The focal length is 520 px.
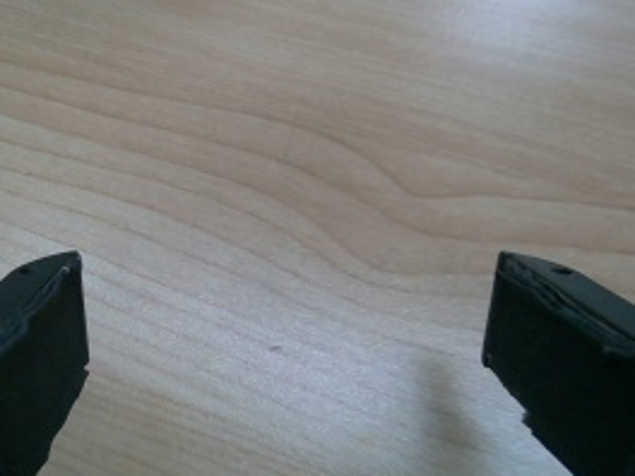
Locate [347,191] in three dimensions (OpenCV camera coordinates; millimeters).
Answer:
(8, -13, 148)

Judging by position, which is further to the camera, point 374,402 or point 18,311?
point 374,402

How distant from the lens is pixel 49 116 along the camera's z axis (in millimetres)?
159

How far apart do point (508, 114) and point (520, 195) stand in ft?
0.093

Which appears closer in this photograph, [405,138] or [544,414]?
[544,414]

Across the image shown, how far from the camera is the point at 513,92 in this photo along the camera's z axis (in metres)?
0.167

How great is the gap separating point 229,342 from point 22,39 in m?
0.138

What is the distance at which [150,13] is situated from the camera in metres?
0.183

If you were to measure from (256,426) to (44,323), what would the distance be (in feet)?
0.196

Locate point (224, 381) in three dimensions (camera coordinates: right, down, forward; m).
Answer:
(-0.022, 0.034, 0.122)

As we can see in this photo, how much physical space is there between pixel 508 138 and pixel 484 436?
0.275ft

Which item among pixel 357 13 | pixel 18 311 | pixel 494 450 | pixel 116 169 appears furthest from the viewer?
pixel 357 13

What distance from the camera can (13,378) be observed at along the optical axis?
0.063 m

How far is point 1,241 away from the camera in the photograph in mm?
137

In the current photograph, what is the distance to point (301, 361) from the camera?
0.125m

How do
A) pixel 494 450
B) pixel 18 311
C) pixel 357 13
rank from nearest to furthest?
pixel 18 311, pixel 494 450, pixel 357 13

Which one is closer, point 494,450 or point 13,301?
point 13,301

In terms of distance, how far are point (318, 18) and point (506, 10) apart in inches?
2.42

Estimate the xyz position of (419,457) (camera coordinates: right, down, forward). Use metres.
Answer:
(0.022, 0.048, 0.116)

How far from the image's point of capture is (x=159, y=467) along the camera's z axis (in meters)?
0.112

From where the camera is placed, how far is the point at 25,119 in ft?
0.519

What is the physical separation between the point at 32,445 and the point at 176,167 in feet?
0.318

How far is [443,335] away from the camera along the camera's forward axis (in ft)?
0.425
